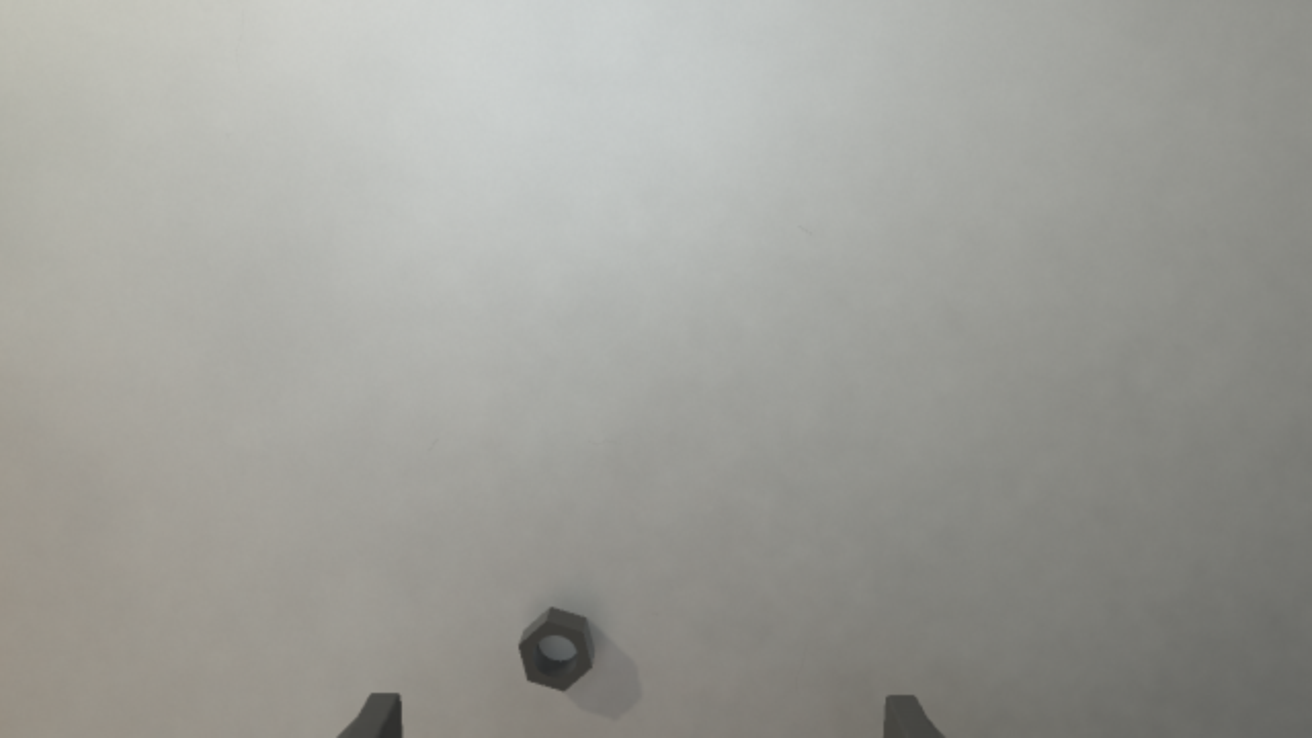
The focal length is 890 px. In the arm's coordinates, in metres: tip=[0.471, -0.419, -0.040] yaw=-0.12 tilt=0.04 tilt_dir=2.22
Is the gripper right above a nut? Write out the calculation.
Nut: at (548, 667)
Going straight down, the gripper lands at: (649, 622)
Offset right in the image ≈ -0.025 m
Offset up in the image ≈ -0.010 m
Image right, in the arm's axes = (cos(yaw), sin(yaw)) = (cos(-0.12), sin(-0.12)) = (0.993, -0.120)
Image up, in the arm's axes = (-sin(yaw), cos(yaw)) = (0.120, 0.993)
Move = offset right × image right + offset up × image up = -0.025 × (0.993, -0.120) + (-0.010) × (0.120, 0.993) = (-0.026, -0.007) m
Goal = tip + move = (0.471, -0.419) + (-0.026, -0.007) = (0.445, -0.426) m
Distance to move = √((-0.026)² + (-0.007)²) = 0.027 m
Lined up (within 0.02 m)? 0.027 ≥ 0.02, so no
